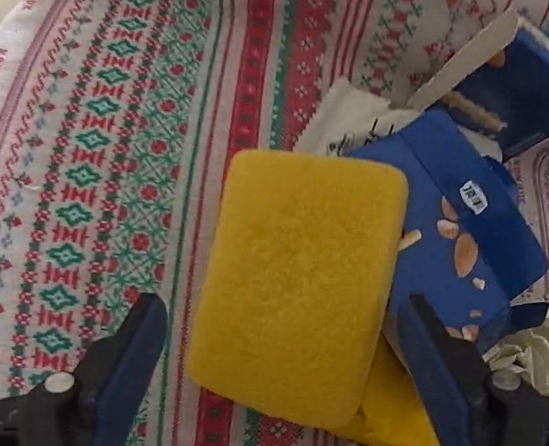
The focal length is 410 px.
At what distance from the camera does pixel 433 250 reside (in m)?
0.144

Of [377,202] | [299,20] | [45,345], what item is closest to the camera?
[377,202]

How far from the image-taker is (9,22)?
0.166 metres

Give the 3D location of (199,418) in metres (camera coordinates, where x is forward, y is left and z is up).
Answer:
(0.143, 0.029, -0.076)

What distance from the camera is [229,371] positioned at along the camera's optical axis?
117 mm

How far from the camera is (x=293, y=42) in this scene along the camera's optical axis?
19.6 cm

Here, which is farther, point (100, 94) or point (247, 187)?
point (100, 94)

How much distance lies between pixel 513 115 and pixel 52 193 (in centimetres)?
20.4

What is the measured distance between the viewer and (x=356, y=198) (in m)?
0.116

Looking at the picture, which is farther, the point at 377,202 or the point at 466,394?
the point at 377,202

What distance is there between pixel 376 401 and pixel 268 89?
147 millimetres

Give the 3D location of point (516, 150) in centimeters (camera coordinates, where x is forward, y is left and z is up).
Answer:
(17.4, -12.1, 3.5)

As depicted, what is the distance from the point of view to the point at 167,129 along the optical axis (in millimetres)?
172

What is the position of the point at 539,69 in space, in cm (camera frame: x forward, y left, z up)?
(12.6, -10.5, 5.9)

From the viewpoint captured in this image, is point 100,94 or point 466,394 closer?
point 466,394

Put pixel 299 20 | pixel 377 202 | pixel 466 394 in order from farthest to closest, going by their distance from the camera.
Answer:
1. pixel 299 20
2. pixel 377 202
3. pixel 466 394

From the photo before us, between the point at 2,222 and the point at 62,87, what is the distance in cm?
6.9

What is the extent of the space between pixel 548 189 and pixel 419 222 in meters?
0.150

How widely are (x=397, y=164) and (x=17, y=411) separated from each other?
0.501 feet

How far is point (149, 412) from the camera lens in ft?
0.455

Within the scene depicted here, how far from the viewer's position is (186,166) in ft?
0.558

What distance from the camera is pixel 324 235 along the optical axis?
0.383 feet

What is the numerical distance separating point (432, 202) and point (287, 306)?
0.076 m
